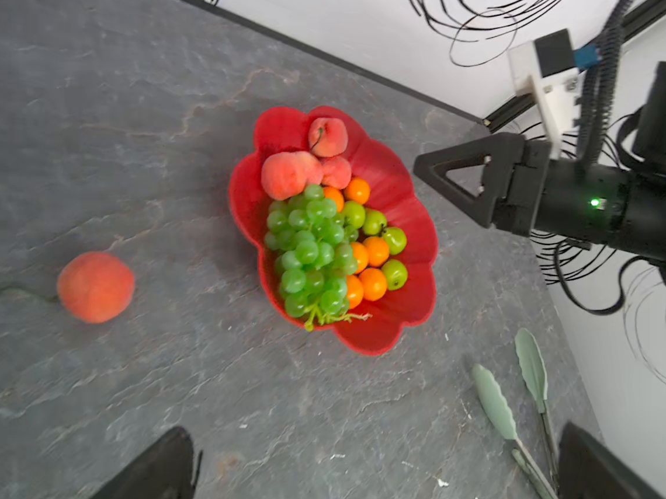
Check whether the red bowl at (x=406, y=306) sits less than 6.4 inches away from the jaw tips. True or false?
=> False
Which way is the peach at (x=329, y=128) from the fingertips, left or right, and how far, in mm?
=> Left 46 millimeters
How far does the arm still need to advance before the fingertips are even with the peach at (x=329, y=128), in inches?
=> About 14 inches
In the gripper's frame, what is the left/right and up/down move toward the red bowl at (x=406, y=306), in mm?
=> Right 36 millimeters / down 180 millimeters
